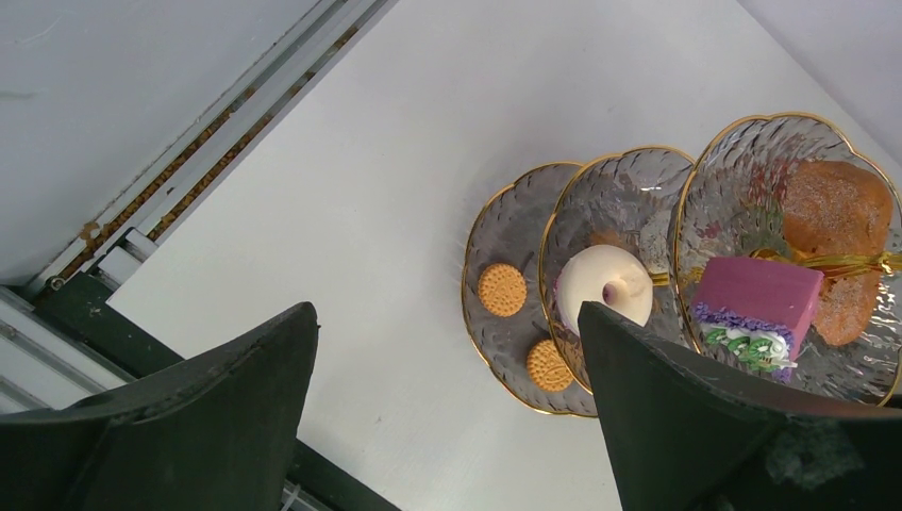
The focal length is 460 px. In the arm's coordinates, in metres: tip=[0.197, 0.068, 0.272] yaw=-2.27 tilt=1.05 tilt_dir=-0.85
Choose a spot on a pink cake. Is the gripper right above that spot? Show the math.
Pink cake: at (756, 293)
Spot straight below the gripper: (374, 320)
Error right in the image ≈ 0.148 m
Error up in the image ≈ 0.009 m
Image right, in the arm's axes = (cos(yaw), sin(yaw)) = (cos(-2.27), sin(-2.27)) = (-0.644, -0.765)
Image up, in the arm's axes = (-sin(yaw), cos(yaw)) = (0.765, -0.644)
Move = error right × image right + error up × image up = 0.148 × (-0.644, -0.765) + 0.009 × (0.765, -0.644) = (-0.088, -0.119) m
Target = tip + move = (0.197, 0.068) + (-0.088, -0.119) = (0.109, -0.051) m
Distance to move = √((-0.088)² + (-0.119)²) = 0.148 m
Lined up (within 0.02 m)? 0.148 ≥ 0.02, so no
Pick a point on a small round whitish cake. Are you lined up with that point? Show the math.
Small round whitish cake: at (602, 277)
Spot straight below the gripper: (374, 320)
Error right in the image ≈ 0.140 m
Error up in the image ≈ 0.028 m
Image right, in the arm's axes = (cos(yaw), sin(yaw)) = (cos(-2.27), sin(-2.27)) = (-0.644, -0.765)
Image up, in the arm's axes = (-sin(yaw), cos(yaw)) = (0.765, -0.644)
Move = error right × image right + error up × image up = 0.140 × (-0.644, -0.765) + 0.028 × (0.765, -0.644) = (-0.069, -0.125) m
Target = tip + move = (0.197, 0.068) + (-0.069, -0.125) = (0.128, -0.057) m
Distance to move = √((-0.069)² + (-0.125)²) = 0.143 m
Lined up (within 0.02 m)? 0.143 ≥ 0.02, so no
